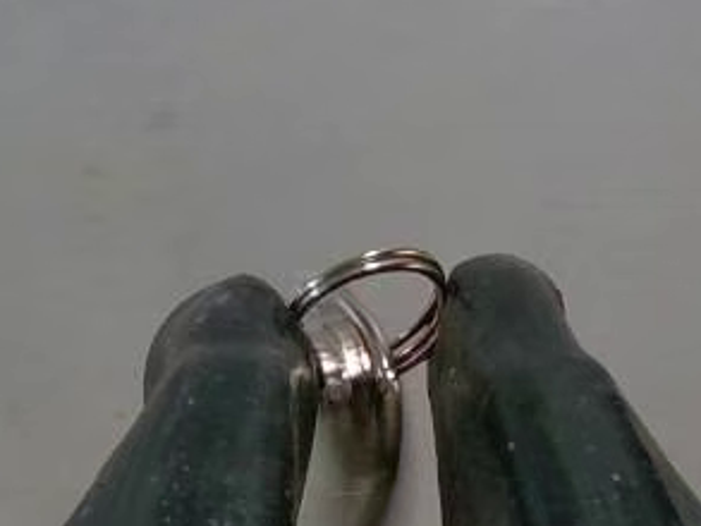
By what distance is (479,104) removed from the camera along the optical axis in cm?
79.0

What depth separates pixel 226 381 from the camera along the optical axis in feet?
0.241

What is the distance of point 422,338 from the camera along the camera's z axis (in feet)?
0.332

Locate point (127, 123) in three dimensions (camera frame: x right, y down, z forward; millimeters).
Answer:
(-181, -114, 778)

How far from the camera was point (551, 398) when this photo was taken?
71 mm

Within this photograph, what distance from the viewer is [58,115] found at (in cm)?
77.1

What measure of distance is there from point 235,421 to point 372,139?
2.421 feet

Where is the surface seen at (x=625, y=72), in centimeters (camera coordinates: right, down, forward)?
(21.8, -15.2, 78.5)

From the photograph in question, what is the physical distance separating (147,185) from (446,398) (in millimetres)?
739

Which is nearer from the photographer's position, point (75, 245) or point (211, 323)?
point (211, 323)

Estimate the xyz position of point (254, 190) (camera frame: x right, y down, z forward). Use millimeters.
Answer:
(-81, -61, 808)

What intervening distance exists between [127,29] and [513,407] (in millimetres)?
728

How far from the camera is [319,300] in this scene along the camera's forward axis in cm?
10.0

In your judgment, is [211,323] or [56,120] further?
[56,120]

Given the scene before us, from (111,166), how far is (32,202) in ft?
0.246

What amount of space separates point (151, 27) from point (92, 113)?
8.6 centimetres

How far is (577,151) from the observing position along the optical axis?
0.809 meters

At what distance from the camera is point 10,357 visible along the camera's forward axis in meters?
0.857

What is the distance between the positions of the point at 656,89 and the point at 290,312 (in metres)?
0.753

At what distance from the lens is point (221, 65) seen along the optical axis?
765 mm
